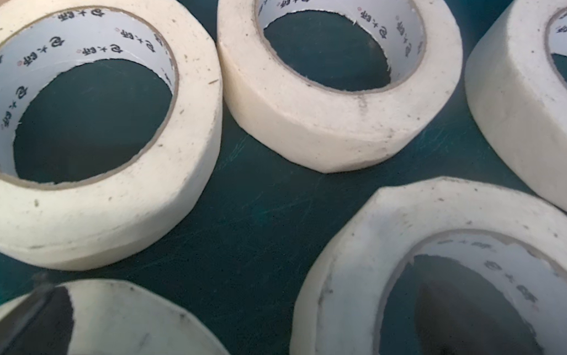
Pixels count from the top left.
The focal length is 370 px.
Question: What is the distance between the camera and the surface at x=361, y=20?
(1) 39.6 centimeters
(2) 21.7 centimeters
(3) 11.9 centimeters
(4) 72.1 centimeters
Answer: (2) 21.7 centimeters

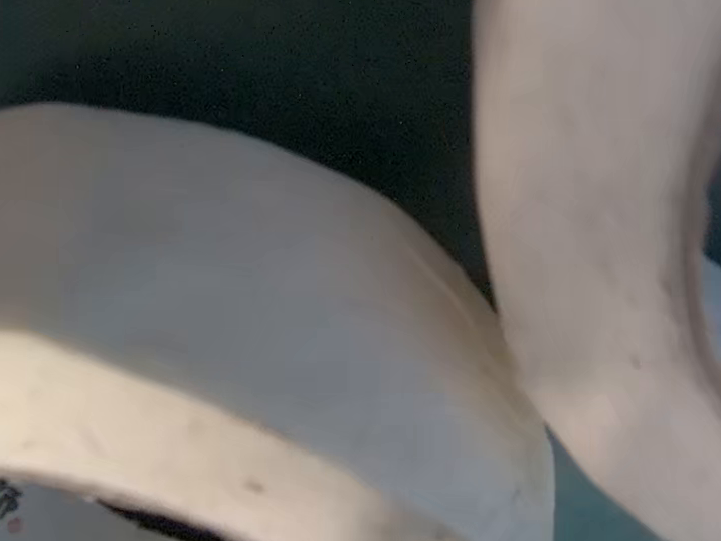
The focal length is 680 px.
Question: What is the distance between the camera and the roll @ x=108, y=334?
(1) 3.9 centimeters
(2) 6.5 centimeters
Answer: (2) 6.5 centimeters

